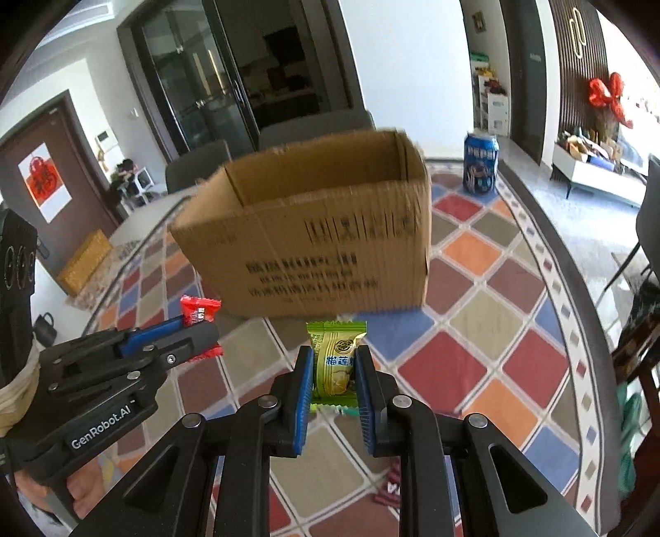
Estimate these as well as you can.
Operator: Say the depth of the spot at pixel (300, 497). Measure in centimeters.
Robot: approx. 16.0cm
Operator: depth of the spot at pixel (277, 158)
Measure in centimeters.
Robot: approx. 28.2cm
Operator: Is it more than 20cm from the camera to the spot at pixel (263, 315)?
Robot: yes
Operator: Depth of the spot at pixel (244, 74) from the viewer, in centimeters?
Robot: approx. 250.9cm
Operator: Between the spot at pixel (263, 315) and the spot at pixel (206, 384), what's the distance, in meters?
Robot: approx. 0.110m
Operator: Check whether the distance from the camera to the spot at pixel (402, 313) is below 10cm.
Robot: no
